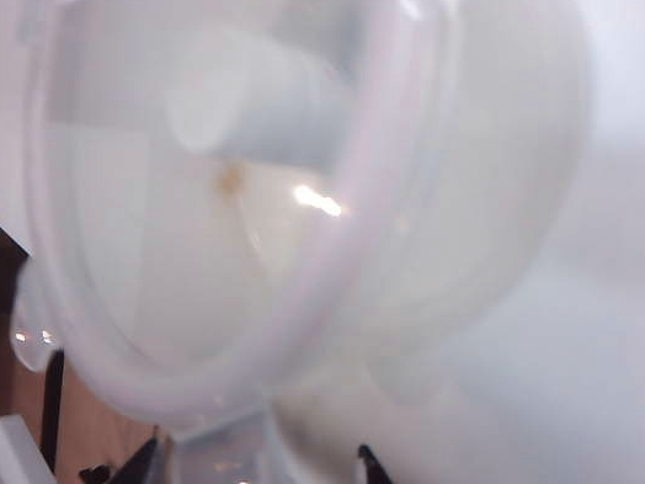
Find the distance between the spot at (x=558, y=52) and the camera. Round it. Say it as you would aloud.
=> fourteen centimetres
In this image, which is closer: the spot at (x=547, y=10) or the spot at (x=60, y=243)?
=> the spot at (x=547, y=10)
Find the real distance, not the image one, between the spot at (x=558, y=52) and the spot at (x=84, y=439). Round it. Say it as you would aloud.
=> two hundred twenty centimetres
